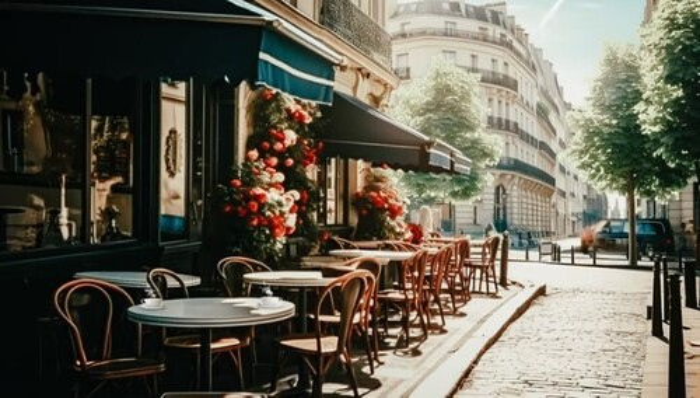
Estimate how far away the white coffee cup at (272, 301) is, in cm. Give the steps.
Edge pixels: (260, 302), (281, 302)
True span ≈ 14.0 cm
Span in pixels = 281 - 260 = 21 px
Focal length ≈ 710 px
Depth = focal length · true span / span in pixels = 710 · 14.0 / 21 = 473.3 cm
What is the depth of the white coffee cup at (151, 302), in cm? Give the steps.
Edge pixels: (141, 302), (162, 302)
True span ≈ 12.6 cm
Span in pixels = 162 - 141 = 21 px
Depth = focal length · true span / span in pixels = 710 · 12.6 / 21 = 426.0 cm
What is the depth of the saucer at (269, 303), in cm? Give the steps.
Edge pixels: (259, 302), (284, 302)
True span ≈ 15.8 cm
Span in pixels = 284 - 259 = 25 px
Depth = focal length · true span / span in pixels = 710 · 15.8 / 25 = 448.7 cm
